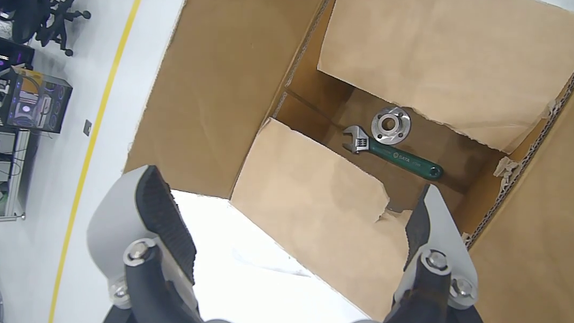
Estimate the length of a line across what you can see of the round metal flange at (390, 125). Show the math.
Real size ≈ 5.5 cm
Edge pixels: (371, 125), (410, 125)
Size in the image = 410 - 371 = 39 px
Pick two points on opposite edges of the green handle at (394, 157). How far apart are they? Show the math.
Real size ≈ 10.7 cm
Edge pixels: (368, 147), (441, 175)
Size in the image = sqrt((441 - 368)^2 + (175 - 147)^2) = 78 px
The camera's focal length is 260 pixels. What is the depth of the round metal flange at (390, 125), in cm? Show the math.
Distance from the camera = focal length * real size / size in the image = 260 * 5.5 / 39 = 36.7 cm
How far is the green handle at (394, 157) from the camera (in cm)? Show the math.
Distance from the camera = focal length * real size / size in the image = 260 * 10.7 / 78 = 35.7 cm
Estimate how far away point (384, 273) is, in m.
0.231
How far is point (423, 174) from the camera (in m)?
0.354
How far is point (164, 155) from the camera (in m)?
0.285
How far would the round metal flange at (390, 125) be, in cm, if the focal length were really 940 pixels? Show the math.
Distance from the camera = focal length * real size / size in the image = 940 * 5.5 / 39 = 132.6 cm
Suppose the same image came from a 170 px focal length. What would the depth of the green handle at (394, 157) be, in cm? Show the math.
Distance from the camera = focal length * real size / size in the image = 170 * 10.7 / 78 = 23.3 cm
